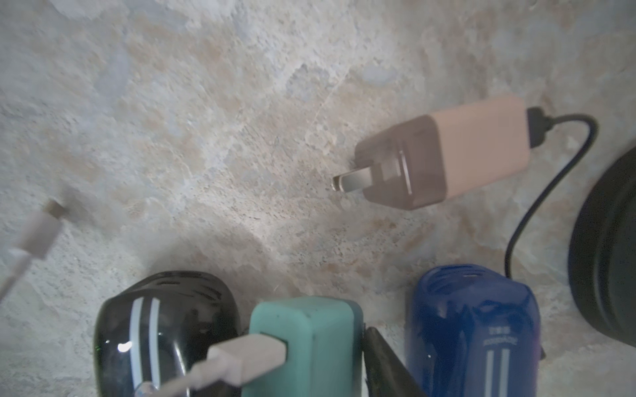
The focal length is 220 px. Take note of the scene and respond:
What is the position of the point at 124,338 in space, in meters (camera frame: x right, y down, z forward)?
(-0.065, 0.042, 0.078)

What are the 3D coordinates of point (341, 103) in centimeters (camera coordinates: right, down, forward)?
(1.6, -4.7, 10.5)

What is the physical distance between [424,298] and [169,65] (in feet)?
0.489

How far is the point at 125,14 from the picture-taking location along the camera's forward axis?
9.3cm

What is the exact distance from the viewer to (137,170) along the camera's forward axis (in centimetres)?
10.1

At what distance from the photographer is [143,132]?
9.9cm

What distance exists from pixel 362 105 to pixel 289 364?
0.340 feet

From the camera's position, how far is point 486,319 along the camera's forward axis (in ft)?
0.293

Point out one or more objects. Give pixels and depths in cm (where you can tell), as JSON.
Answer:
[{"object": "white cable plug", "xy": [247, 357]}, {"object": "black electric shaver", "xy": [165, 329], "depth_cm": 7.9}, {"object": "teal adapter", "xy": [305, 343]}, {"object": "pink-brown adapter", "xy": [448, 154], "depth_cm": 6.9}, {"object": "blue shaver", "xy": [471, 327], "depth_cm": 8.9}]

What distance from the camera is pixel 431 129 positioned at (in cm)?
6.8

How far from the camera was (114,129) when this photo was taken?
0.098 m

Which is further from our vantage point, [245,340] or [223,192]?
[223,192]

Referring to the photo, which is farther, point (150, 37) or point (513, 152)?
point (150, 37)

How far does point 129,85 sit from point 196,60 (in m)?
0.030

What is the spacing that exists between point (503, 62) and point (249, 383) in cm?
17.3

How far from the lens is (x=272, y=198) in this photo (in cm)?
10.8

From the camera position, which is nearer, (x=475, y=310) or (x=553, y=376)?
(x=475, y=310)

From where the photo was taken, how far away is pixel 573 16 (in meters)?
0.109
